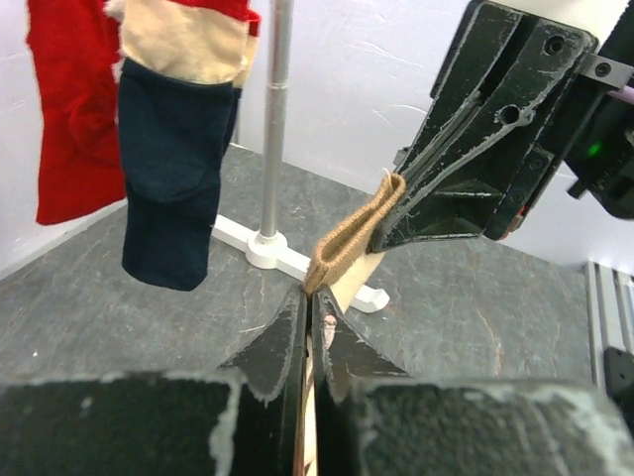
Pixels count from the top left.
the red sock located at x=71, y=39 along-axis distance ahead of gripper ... 0.24 metres.
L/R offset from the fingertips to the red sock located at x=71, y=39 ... Left by 0.18 metres.
